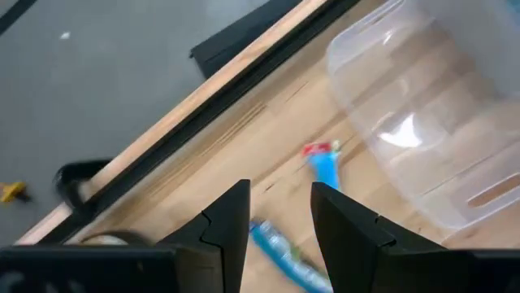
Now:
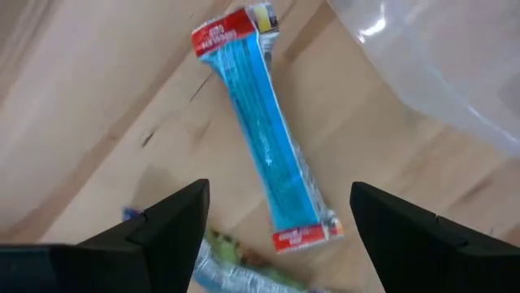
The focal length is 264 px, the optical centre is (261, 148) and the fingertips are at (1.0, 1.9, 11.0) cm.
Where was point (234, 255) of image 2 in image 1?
[300, 257]
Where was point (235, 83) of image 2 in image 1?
[321, 171]
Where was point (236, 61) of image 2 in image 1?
[321, 160]
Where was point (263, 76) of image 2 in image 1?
[333, 168]
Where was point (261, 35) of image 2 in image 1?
[335, 154]
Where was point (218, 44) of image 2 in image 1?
[316, 155]
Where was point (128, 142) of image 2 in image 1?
[259, 187]
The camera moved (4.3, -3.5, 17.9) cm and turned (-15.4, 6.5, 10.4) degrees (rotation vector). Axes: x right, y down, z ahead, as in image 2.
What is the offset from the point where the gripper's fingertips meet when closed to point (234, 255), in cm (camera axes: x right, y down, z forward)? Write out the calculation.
Same point in image 1: (300, 257)
Lens distortion: small
With the camera's turn undone = (300, 257) rotated by (15.4, -6.5, -10.4) degrees = (280, 175)
Disparity in y = 175 − 255 = -80 px
Pixels from centre = 175 − 148 = 27 px
Depth = (focal length × move down − pixels from centre × move ahead) / disparity = (264 × (-3.5) − 27 × 17.9) / (-80) = (-924 − 483.3) / (-80) = -1407.3 / (-80) = 17.6 cm
Right of the camera = (x − centre x) × depth / focal length = (234 − 261) × 17.6 / 264 = -1.8 cm
Down from the camera = (y − centre y) × depth / focal length = (255 − 148) × 17.6 / 264 = 7.1 cm
From the fingertips = (right, down, depth) − fingertips = (-1.8, 7.1, 17.6) − (1.0, 1.9, 11.0) = (-2.8, 5.2, 6.6) cm
Between the fingers? no
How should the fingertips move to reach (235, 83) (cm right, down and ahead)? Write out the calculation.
Same point in image 1: (321, 171)
Lens distortion: small
With the camera's turn undone = (321, 171) rotated by (15.4, -6.5, -10.4) degrees = (288, 91)
Disparity in x = 288 − 235 = 53 px
Pixels from centre = 288 − 261 = 27 px
Depth = (focal length × move right − pixels from centre × move ahead) / disparity = (264 × 4.3 − 27 × 17.9) / 53 = (1135.2 − 483.3) / 53 = 651.9 / 53 = 12.3 cm
Right of the camera = (x − centre x) × depth / focal length = (235 − 261) × 12.3 / 264 = -1.2 cm
Down from the camera = (y − centre y) × depth / focal length = (83 − 148) × 12.3 / 264 = -3.0 cm
From the fingertips = (right, down, depth) − fingertips = (-1.2, -3.0, 12.3) − (1.0, 1.9, 11.0) = (-2.2, -4.9, 1.3) cm
Between the fingers? no
